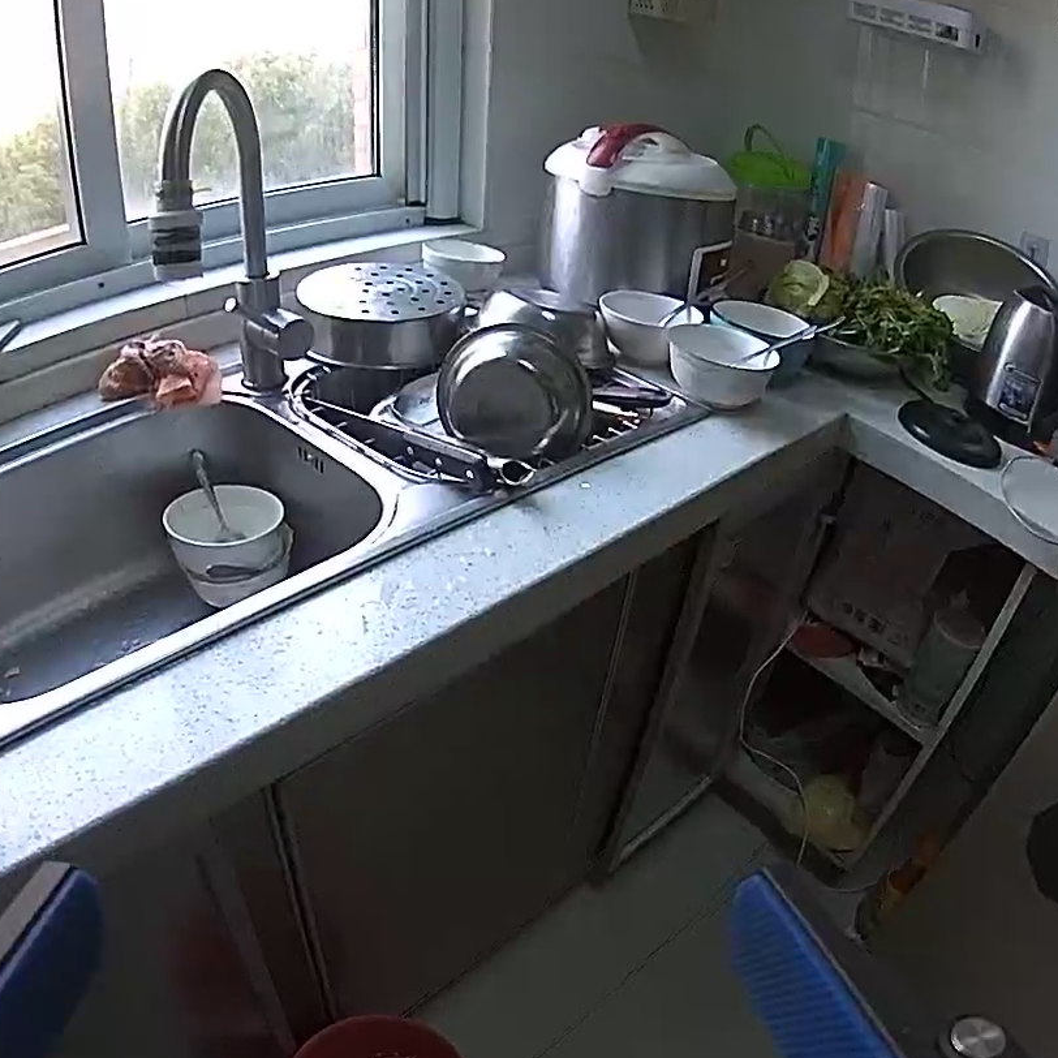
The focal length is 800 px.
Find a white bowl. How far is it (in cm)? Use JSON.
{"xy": [215, 549], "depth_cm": 74.7}
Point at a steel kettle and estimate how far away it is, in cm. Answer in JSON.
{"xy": [1028, 368], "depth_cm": 73.9}
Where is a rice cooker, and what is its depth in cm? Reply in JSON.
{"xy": [640, 205], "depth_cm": 83.3}
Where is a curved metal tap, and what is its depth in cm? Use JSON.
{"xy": [253, 198], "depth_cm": 68.2}
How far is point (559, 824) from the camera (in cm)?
95.5
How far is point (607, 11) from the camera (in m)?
0.93
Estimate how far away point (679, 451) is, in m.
0.71
